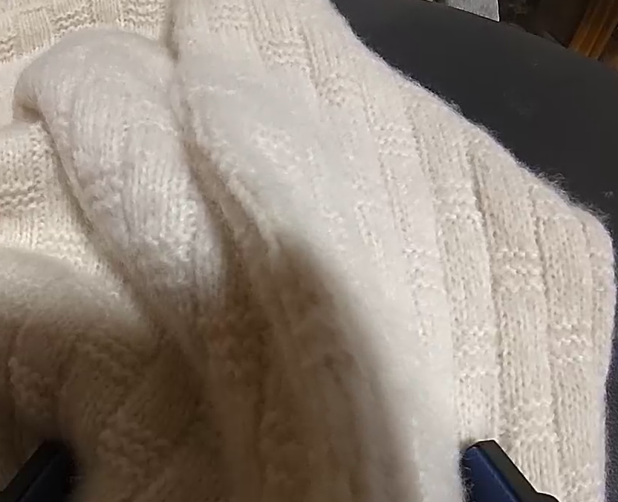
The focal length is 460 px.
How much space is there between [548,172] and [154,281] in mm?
151

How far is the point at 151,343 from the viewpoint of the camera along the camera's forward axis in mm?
95

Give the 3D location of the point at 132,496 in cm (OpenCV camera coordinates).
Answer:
(-3.7, 5.1, 8.1)

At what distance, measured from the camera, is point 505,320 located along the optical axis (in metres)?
0.116

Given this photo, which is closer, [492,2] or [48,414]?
[48,414]

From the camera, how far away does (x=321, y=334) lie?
92 mm

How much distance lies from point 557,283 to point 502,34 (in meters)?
0.180

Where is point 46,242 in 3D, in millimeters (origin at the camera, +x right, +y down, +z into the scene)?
(-66, -4, 102)

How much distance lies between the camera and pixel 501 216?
130 millimetres

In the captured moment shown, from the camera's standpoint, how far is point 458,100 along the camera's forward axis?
17.9 cm

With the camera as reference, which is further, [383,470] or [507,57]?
[507,57]

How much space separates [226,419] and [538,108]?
19.1 cm

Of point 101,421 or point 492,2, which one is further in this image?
point 492,2

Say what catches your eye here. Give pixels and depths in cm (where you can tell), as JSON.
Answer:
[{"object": "cream knitted sweater", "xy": [142, 236], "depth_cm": 9.8}, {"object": "cluttered wooden desk", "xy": [604, 12]}]

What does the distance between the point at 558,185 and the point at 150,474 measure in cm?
17.0

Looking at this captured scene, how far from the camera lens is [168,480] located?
8.5cm

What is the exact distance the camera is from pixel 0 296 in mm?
90

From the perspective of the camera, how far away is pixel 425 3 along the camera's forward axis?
0.237 meters
